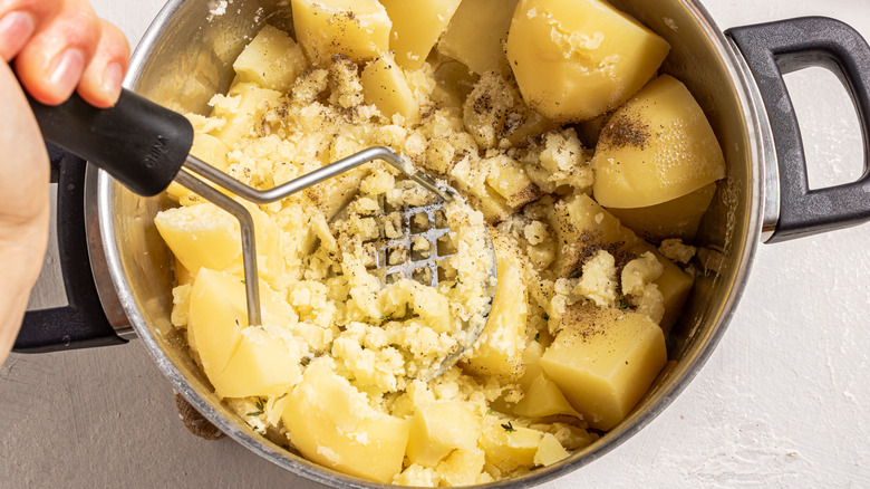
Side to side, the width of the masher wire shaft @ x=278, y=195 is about 7 centimetres.
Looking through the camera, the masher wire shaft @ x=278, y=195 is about 31 centimetres away.
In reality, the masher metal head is 9 centimetres wide.
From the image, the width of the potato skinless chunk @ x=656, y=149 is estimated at 5 centimetres.
